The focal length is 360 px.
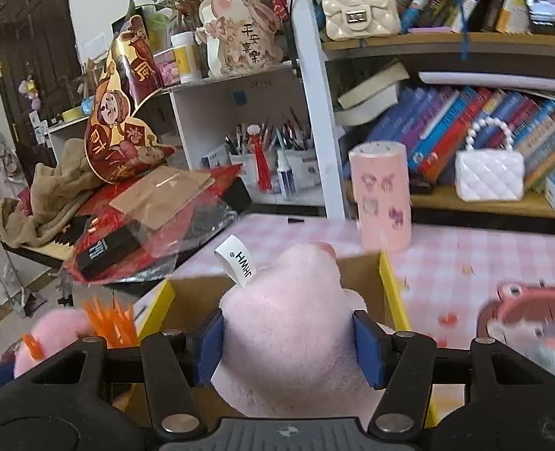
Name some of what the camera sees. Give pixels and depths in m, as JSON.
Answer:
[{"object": "yellow box", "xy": [390, 293], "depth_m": 0.313}, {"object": "paler pink plush", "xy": [295, 322], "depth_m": 0.116}, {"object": "pink checked table", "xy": [495, 258], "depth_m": 0.486}]

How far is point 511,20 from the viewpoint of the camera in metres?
0.45

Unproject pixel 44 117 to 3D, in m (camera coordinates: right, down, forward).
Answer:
(-1.336, -0.617, 1.707)

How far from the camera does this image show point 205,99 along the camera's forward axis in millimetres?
951

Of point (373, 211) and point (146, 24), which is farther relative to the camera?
point (146, 24)

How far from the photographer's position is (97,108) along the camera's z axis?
876 millimetres

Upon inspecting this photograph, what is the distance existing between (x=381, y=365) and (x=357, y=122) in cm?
61.1

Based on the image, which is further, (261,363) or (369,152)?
(369,152)

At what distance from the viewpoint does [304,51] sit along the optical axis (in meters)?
0.58

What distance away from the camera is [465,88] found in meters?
0.56

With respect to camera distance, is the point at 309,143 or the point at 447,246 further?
the point at 309,143

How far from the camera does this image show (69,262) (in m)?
0.74

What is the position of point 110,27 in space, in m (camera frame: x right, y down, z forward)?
(-0.652, -0.771, 1.160)

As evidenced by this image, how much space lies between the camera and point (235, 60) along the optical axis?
62.6 centimetres

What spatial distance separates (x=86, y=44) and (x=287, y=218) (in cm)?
126.6

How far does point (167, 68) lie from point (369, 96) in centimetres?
55.4

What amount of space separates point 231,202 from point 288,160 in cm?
17.1

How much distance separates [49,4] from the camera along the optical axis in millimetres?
1286
